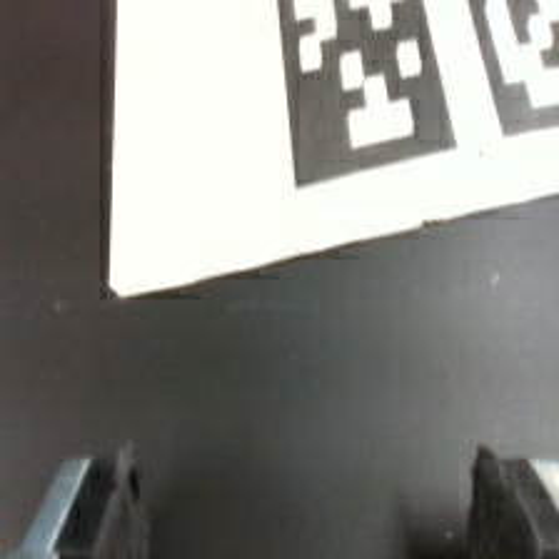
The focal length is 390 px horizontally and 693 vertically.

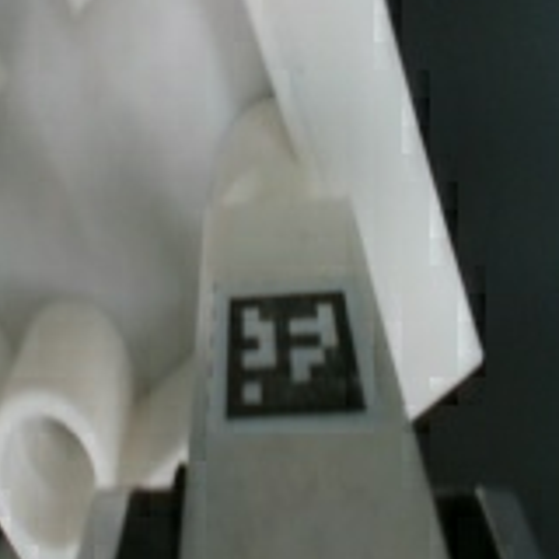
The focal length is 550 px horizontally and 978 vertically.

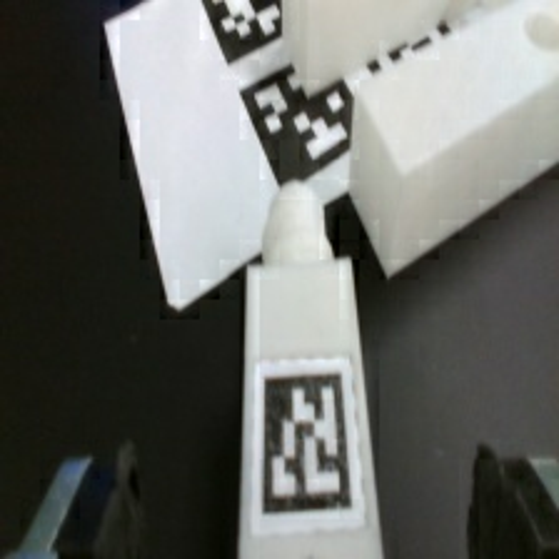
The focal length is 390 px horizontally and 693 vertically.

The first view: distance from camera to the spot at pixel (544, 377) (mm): 98
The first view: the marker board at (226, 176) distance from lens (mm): 113
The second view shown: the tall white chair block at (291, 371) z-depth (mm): 78
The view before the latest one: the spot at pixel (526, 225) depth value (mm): 160
